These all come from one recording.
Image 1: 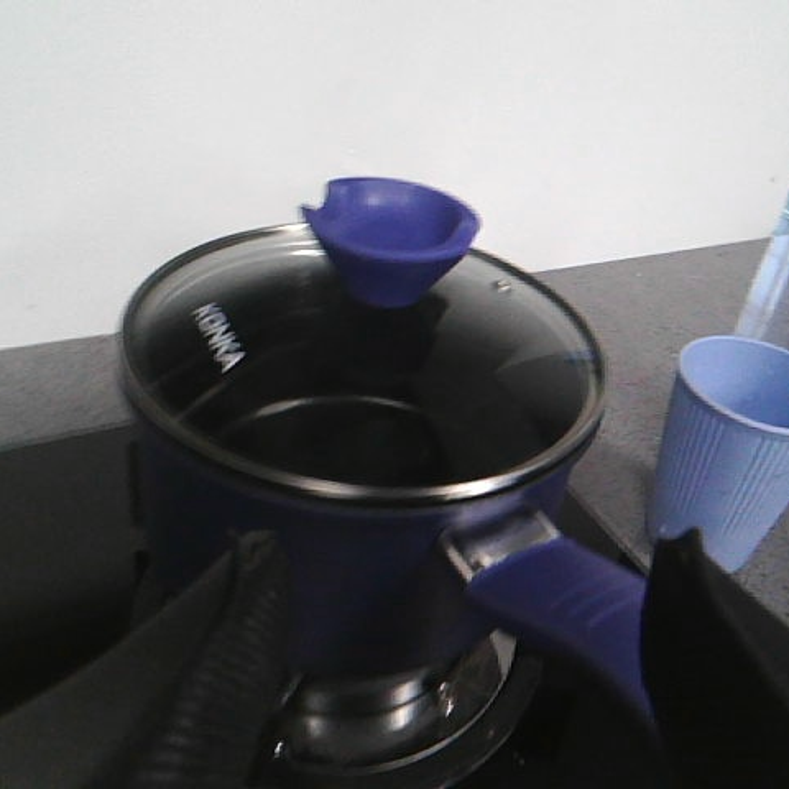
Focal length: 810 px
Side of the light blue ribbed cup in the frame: right.
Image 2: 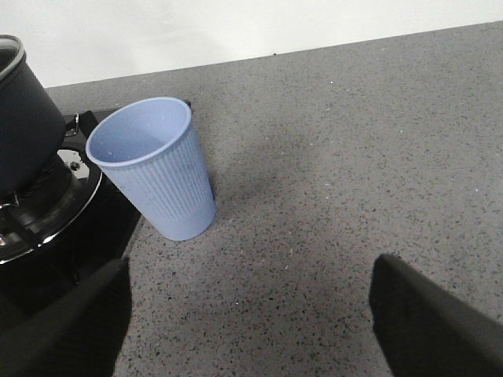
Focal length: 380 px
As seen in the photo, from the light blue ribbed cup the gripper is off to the right.
